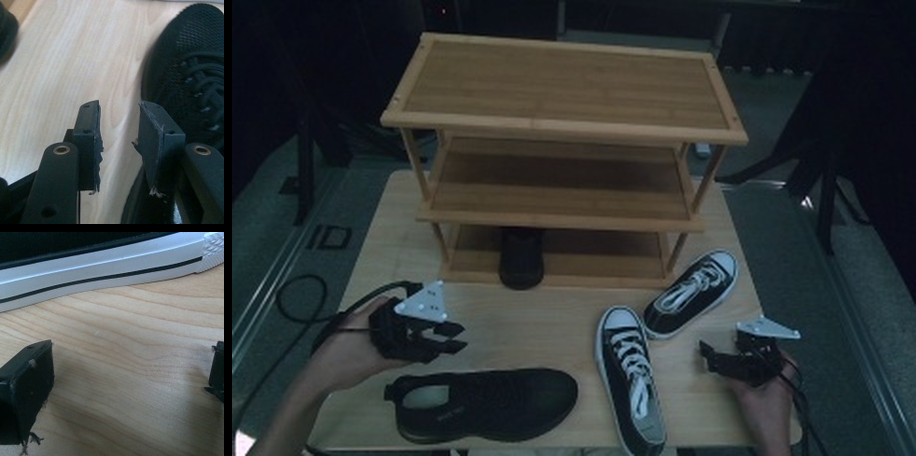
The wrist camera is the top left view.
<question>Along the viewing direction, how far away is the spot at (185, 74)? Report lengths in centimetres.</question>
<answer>It's 16.2 cm away.</answer>
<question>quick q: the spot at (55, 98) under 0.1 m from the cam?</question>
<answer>no</answer>
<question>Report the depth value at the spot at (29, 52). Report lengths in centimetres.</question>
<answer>Roughly 25.0 cm.</answer>
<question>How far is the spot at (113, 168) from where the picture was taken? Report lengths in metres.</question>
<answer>The camera is 0.212 m from the spot at (113, 168).</answer>
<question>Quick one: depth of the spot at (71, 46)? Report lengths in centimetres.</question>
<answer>Maybe 25.4 cm.</answer>
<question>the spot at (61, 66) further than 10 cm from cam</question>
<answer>yes</answer>
